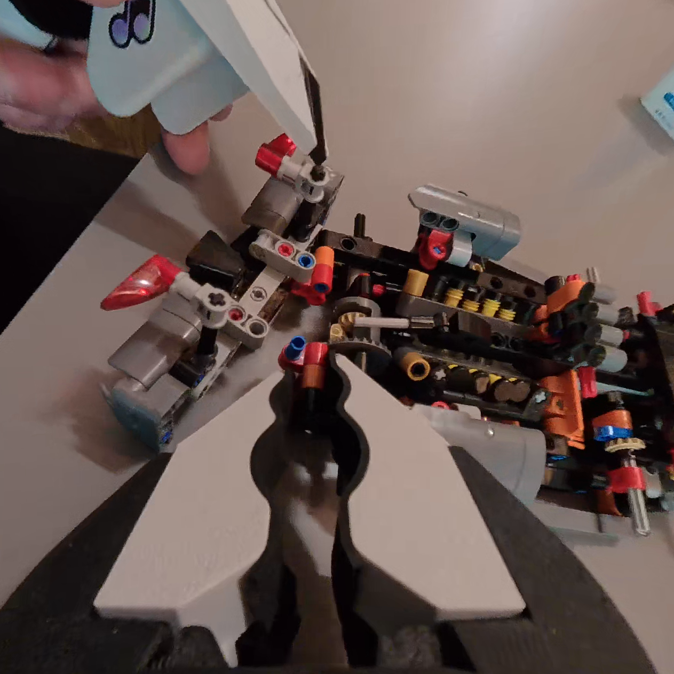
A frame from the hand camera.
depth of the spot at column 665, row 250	28.8 cm
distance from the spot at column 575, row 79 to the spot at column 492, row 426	31.4 cm
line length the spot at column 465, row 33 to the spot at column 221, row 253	26.7 cm
